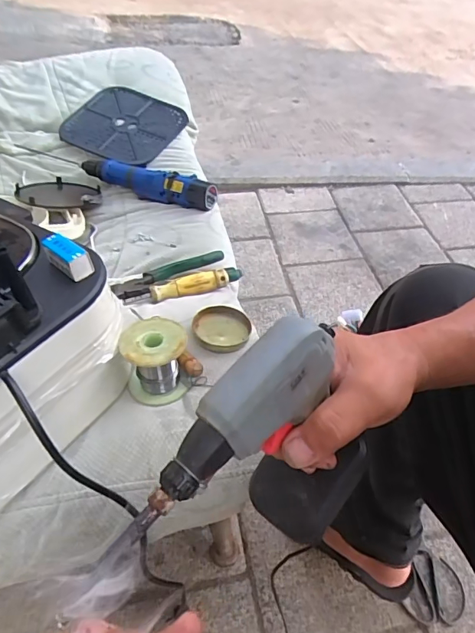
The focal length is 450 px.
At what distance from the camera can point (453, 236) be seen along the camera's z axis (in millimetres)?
1382

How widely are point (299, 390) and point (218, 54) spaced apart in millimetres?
2341

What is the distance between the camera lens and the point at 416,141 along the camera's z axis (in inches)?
70.73

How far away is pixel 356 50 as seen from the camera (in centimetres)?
246.6

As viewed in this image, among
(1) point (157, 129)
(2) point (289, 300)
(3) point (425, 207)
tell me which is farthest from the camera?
(3) point (425, 207)

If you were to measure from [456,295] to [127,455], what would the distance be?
36.4 centimetres

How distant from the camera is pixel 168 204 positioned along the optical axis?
78.8cm

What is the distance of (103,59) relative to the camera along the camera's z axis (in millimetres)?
1027

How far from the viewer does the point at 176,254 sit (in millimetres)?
697

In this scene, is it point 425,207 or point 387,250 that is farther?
point 425,207

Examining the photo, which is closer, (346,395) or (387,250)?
(346,395)

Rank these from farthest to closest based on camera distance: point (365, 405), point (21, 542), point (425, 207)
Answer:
1. point (425, 207)
2. point (21, 542)
3. point (365, 405)

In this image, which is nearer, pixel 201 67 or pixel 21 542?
pixel 21 542

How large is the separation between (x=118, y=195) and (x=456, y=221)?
43.11 inches

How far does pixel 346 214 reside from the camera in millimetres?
1425

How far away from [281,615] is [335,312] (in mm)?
678

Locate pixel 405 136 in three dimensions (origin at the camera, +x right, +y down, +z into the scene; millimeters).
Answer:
(674, -723, 1812)

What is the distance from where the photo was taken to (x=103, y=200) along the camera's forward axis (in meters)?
0.814

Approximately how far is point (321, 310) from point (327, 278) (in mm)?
130

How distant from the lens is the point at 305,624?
706 millimetres

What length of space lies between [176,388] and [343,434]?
24.0 centimetres

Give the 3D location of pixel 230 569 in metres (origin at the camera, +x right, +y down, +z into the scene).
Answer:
(-0.011, 0.421, 0.751)

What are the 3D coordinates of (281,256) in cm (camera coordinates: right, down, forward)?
(12.6, -17.2, 129.5)
